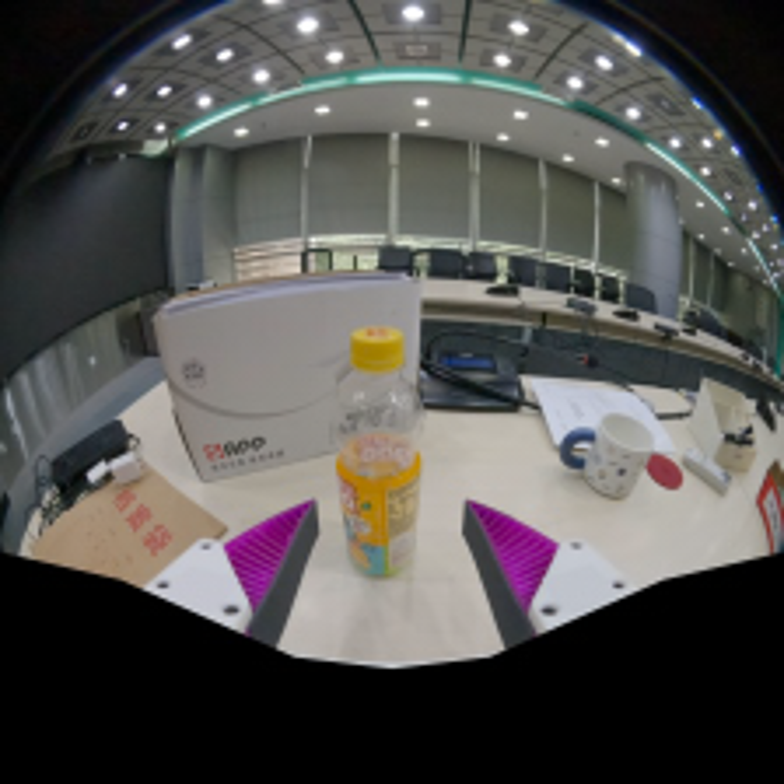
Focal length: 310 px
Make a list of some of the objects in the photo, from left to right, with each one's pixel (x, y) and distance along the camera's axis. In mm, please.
1. white box: [253, 369]; 306 mm
2. plastic bottle: [379, 414]; 174 mm
3. black office chair: [390, 257]; 4337 mm
4. black office chair: [446, 264]; 4345 mm
5. black electronic device: [460, 379]; 521 mm
6. black office chair: [481, 267]; 4588 mm
7. black office chair: [519, 267]; 4389 mm
8. black office chair: [558, 278]; 4716 mm
9. white paper sheet: [565, 404]; 499 mm
10. black office chair: [582, 281]; 4799 mm
11. black office chair: [607, 288]; 4785 mm
12. white mug: [621, 453]; 281 mm
13. black office chair: [642, 299]; 2488 mm

